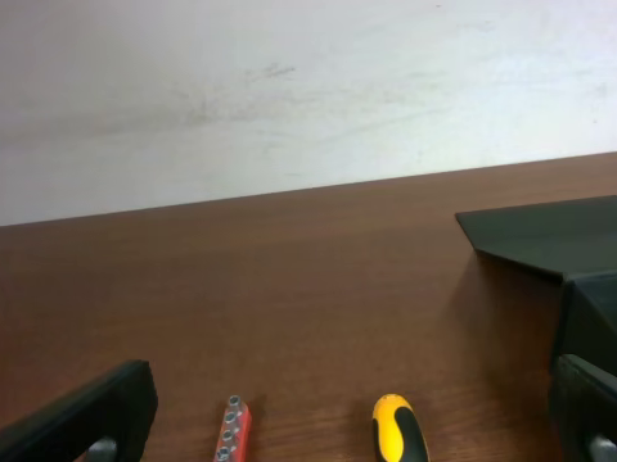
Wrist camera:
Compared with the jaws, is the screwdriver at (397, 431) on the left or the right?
right
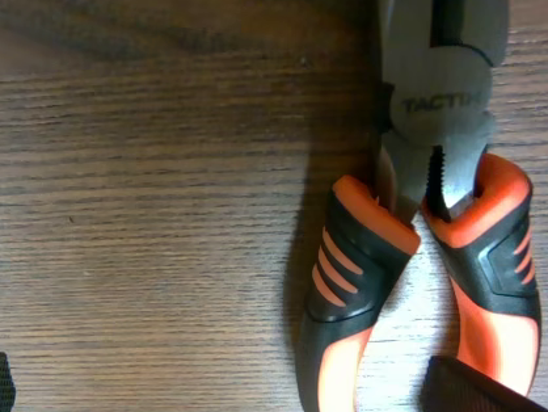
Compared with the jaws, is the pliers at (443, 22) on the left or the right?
right
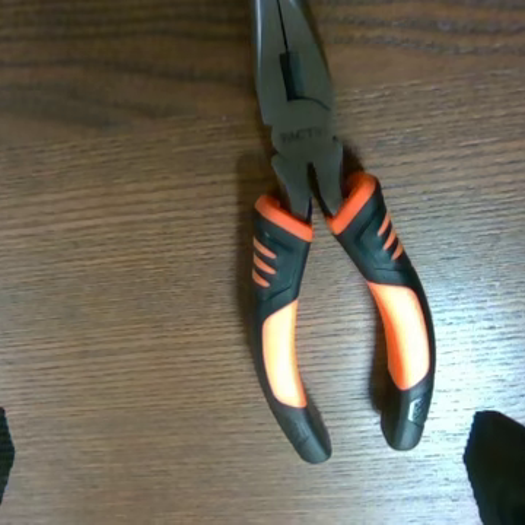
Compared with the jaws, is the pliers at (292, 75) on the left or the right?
right
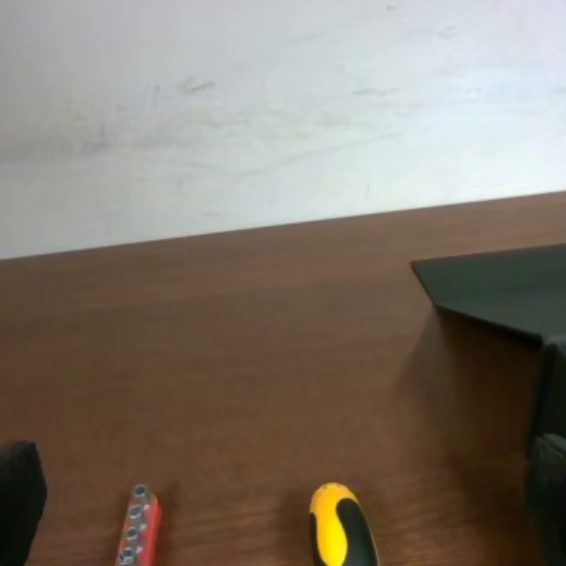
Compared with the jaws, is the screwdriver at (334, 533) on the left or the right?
right
